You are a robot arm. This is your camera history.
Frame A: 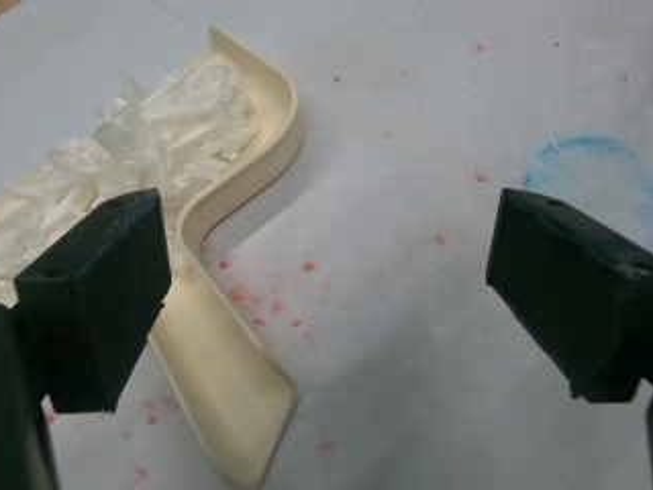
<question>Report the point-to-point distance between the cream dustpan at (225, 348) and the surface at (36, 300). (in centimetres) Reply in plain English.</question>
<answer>Approximately 8.4 cm.</answer>
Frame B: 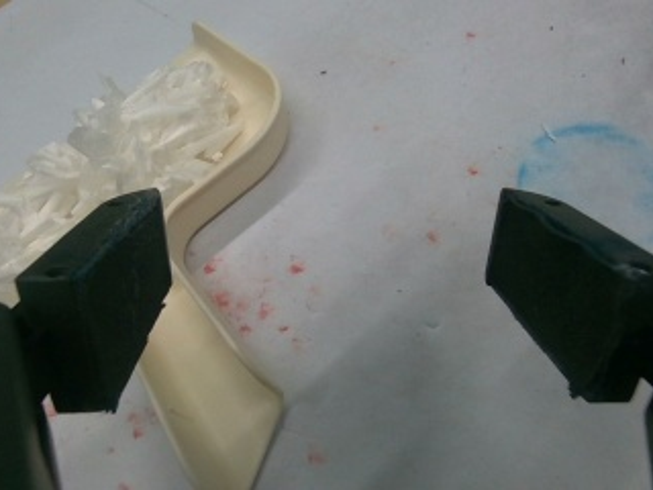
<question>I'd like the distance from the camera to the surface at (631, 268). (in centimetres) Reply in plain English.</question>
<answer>It's 6.9 cm away.</answer>
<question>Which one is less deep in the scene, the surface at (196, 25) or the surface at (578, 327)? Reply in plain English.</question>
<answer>Pretty sure it's the surface at (578, 327).</answer>
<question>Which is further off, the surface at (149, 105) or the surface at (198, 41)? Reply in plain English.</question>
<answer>The surface at (198, 41).</answer>
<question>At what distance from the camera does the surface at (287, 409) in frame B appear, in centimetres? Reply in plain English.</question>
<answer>The depth is 12.7 cm.</answer>
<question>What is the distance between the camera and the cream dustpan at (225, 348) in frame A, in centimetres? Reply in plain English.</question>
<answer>Around 14.6 cm.</answer>
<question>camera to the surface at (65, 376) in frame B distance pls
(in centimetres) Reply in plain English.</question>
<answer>It's 7.2 cm away.</answer>
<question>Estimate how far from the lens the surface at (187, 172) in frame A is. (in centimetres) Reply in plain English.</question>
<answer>Close to 16.0 cm.</answer>
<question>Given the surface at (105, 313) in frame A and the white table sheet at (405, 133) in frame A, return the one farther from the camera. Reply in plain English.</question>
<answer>The white table sheet at (405, 133) in frame A, I'd say.</answer>
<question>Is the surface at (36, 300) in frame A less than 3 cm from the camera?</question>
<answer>No</answer>
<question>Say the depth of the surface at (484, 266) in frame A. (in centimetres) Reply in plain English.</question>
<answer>Roughly 14.4 cm.</answer>
